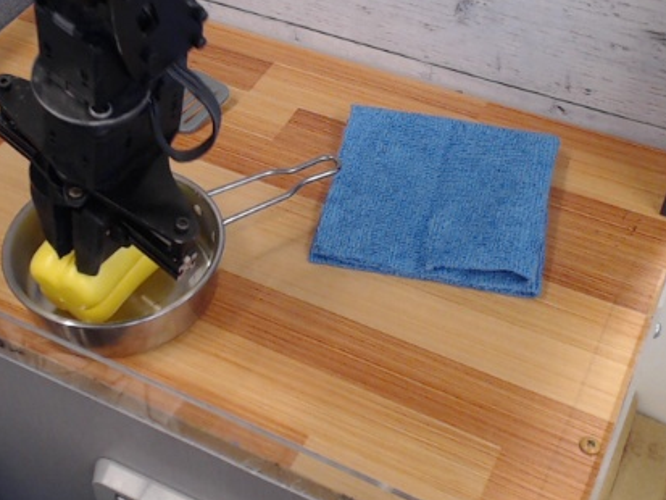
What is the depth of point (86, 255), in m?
0.40
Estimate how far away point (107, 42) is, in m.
0.30
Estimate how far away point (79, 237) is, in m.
0.39
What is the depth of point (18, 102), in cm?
37.5
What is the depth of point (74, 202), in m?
0.40
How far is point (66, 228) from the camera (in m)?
0.41
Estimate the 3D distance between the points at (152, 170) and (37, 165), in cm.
4.7
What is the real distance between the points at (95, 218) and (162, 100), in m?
0.05
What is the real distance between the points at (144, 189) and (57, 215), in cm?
5.3
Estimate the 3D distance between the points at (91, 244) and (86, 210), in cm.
1.6
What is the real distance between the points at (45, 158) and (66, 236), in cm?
4.8
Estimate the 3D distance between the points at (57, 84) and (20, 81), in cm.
6.1
